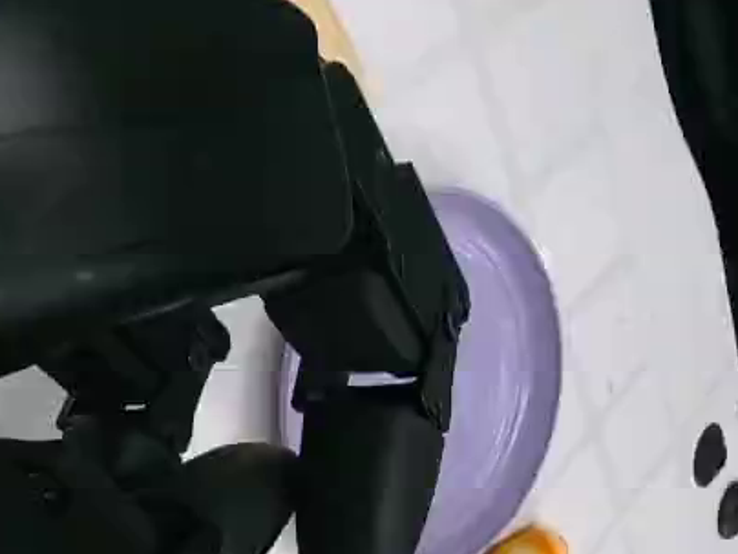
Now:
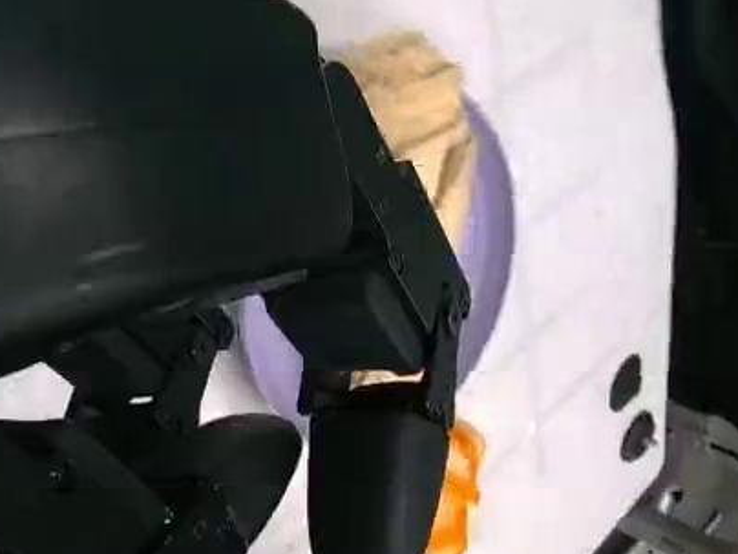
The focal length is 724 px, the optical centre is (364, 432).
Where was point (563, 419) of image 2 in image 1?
[647, 505]
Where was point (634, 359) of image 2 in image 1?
[714, 429]
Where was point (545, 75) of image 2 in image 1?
[562, 167]
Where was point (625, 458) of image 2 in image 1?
[723, 534]
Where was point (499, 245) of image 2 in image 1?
[545, 342]
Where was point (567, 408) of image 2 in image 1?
[648, 492]
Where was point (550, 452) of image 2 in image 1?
[640, 542]
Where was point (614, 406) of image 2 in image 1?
[701, 482]
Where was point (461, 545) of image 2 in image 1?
out of view
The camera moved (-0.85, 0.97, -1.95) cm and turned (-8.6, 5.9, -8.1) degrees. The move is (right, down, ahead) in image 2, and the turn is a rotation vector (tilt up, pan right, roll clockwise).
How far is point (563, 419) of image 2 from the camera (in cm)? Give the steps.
In image 1: (647, 505)
Lens distortion: small
Corrected for the turn = (647, 505) rotated by (8.6, -5.9, 8.1) degrees = (558, 428)
Parallax in y = 428 - 419 = 9 px, too small to triangulate
Depth by eye: about 62.7 cm
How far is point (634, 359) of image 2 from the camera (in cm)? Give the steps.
In image 1: (714, 429)
Lens distortion: small
Corrected for the turn = (714, 429) rotated by (8.6, -5.9, 8.1) degrees = (633, 365)
Parallax in y = 365 - 359 = 6 px, too small to triangulate
Depth by eye: about 68.7 cm
